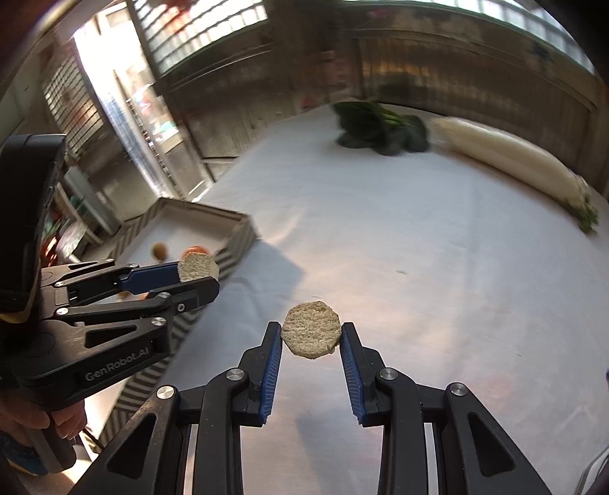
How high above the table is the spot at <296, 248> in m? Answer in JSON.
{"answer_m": 0.000}
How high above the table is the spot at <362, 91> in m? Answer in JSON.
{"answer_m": 0.043}
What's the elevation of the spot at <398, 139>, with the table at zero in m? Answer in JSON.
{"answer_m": 0.021}
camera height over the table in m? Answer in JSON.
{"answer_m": 0.184}
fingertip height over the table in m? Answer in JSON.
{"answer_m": 0.060}
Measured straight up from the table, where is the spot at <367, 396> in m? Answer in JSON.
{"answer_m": 0.099}
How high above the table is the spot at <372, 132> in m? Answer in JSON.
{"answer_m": 0.020}
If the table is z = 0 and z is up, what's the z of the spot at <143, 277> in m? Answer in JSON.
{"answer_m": 0.093}
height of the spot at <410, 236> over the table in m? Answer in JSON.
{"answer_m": 0.000}
